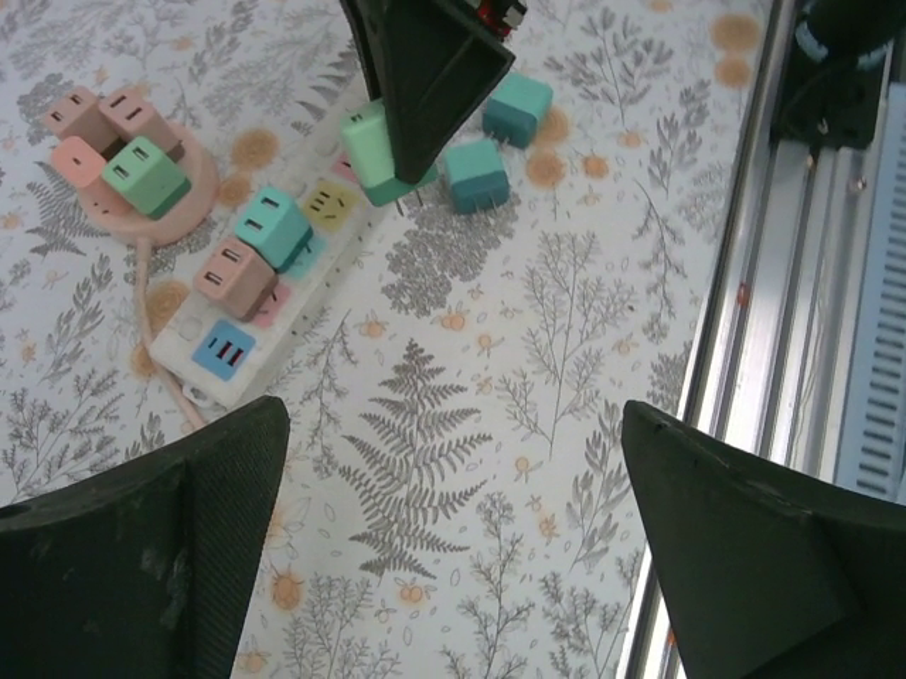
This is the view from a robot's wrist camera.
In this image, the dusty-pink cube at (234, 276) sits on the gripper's left.
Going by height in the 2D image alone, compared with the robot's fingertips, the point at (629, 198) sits higher.
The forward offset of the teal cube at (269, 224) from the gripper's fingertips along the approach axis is 20.0 centimeters.
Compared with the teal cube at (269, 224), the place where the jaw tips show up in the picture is lower.
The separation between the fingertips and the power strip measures 29.5 centimeters.
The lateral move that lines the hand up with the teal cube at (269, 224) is 11.7 centimeters left.
